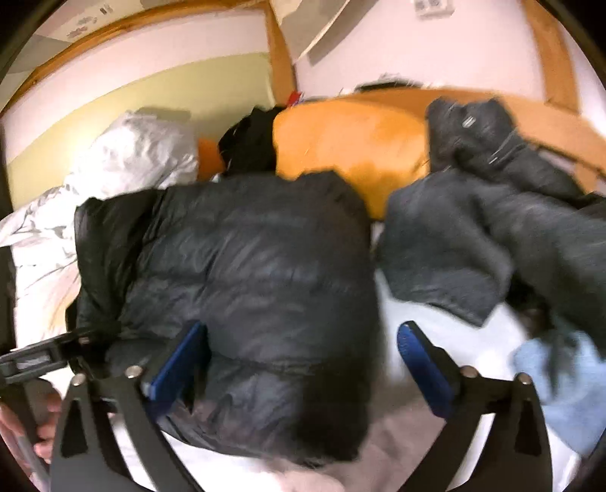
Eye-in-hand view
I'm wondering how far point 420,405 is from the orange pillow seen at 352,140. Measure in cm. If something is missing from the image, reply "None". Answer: 36.4 cm
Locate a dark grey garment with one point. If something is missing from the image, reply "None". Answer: 474,235
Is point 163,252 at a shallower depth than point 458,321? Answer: yes
